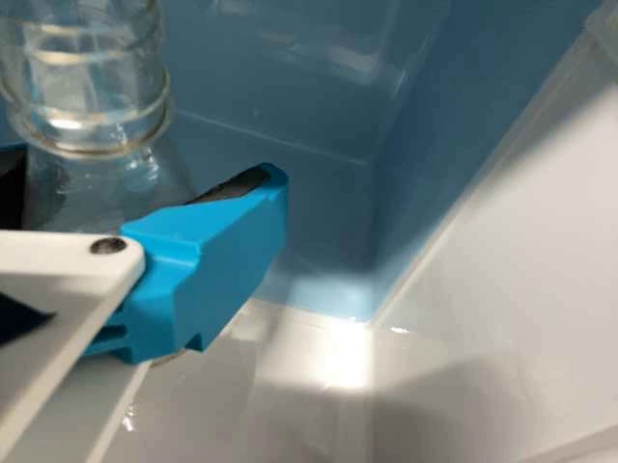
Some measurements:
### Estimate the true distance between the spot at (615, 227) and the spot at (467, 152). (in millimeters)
About 79mm, straight-line.

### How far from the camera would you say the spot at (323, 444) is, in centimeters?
Depth: 18cm.

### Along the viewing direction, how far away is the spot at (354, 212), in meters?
Close to 0.26m.

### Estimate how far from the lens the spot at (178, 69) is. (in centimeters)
Close to 26cm.

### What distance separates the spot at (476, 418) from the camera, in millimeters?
Somewhere near 117mm.

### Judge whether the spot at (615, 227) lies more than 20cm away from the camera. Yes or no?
no

